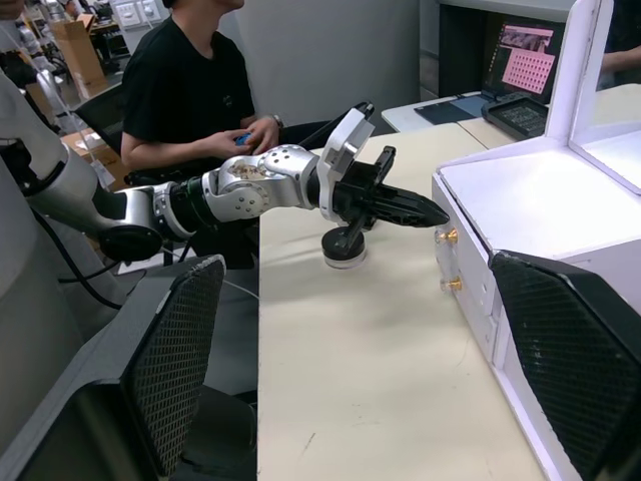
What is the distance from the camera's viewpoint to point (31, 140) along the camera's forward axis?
0.32m

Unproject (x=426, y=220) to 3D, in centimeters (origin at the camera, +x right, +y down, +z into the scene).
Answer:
(9.7, -1.5, 36.0)

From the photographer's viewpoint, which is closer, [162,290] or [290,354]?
[162,290]

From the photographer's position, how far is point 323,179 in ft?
1.19

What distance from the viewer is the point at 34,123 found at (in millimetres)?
330

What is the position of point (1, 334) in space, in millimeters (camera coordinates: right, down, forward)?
(-184, 56, 223)

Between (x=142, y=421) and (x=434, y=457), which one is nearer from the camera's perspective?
(x=142, y=421)

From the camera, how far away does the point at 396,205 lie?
364 mm

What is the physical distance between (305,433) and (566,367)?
0.28 m

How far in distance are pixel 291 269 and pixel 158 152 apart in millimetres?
685

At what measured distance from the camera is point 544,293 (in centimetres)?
8.0

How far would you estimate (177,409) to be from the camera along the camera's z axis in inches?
2.76

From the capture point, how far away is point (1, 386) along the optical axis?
0.719 feet

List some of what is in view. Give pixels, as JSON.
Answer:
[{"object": "person", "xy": [189, 91]}]

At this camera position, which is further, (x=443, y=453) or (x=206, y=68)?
(x=206, y=68)

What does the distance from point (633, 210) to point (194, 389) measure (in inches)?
13.17

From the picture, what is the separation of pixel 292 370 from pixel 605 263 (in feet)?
0.87

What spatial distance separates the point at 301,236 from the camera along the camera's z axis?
0.54 metres
